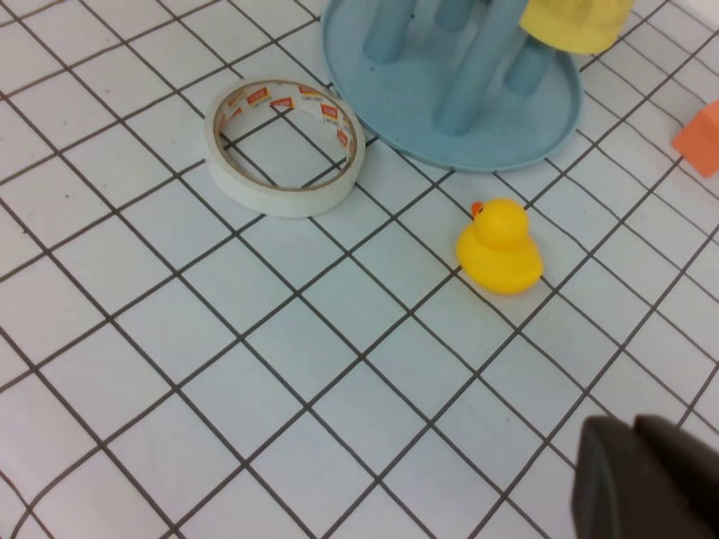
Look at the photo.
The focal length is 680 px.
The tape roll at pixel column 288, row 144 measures 0.09 m across.
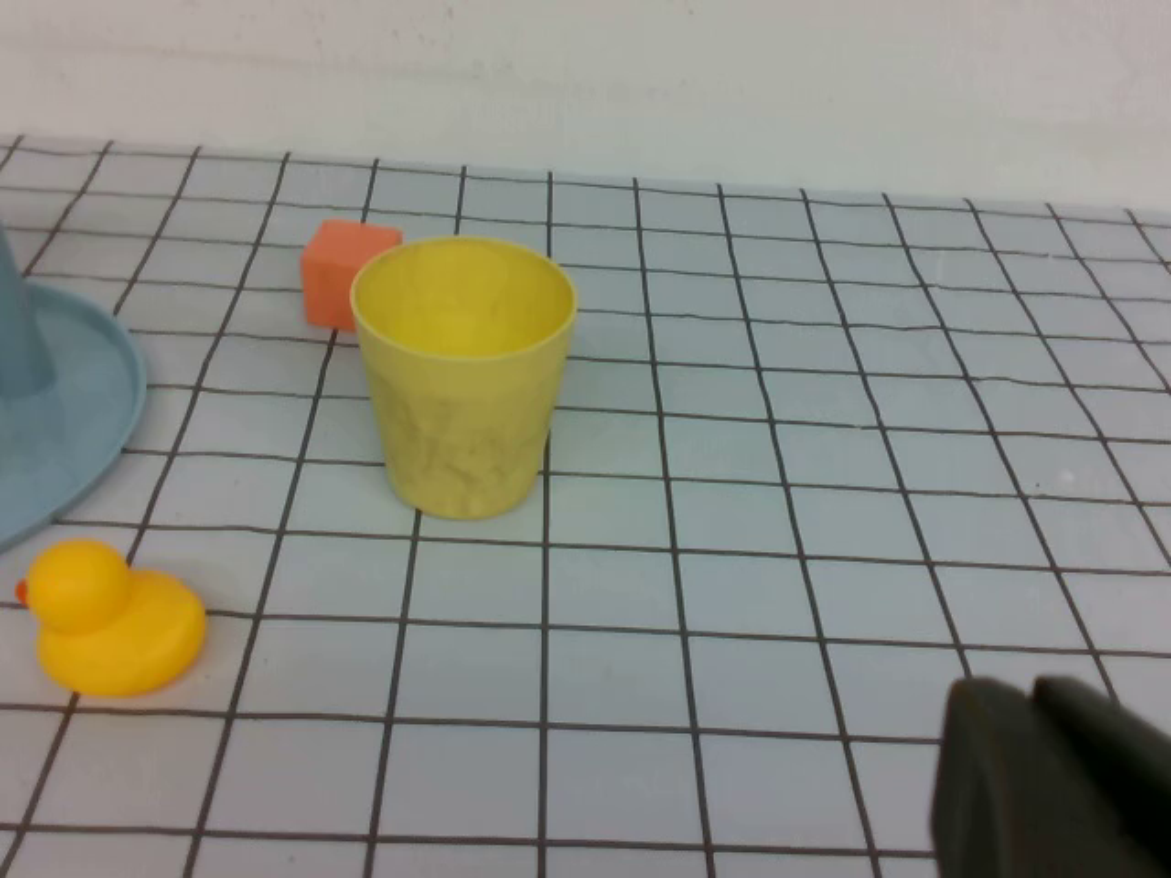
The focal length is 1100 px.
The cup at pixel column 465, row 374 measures 0.07 m across.
